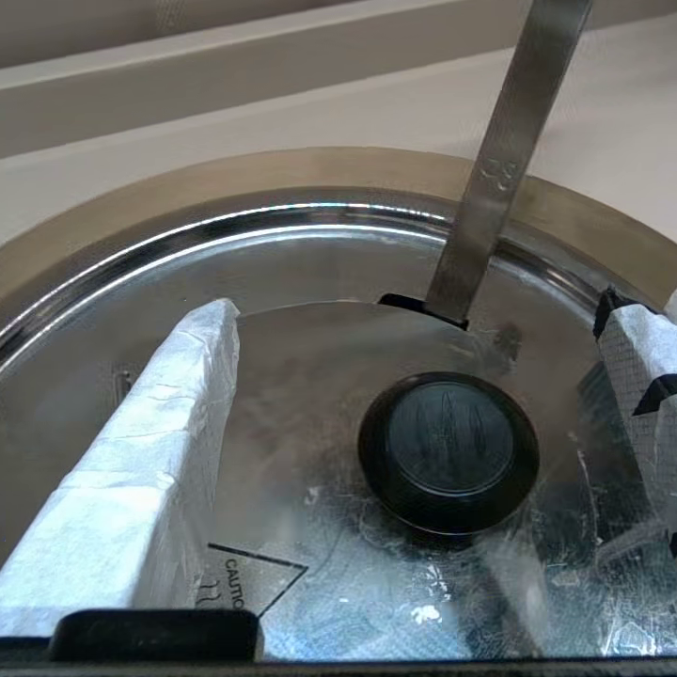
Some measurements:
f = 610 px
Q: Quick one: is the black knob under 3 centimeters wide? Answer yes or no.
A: No.
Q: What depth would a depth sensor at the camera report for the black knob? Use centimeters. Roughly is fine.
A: About 15 centimeters.
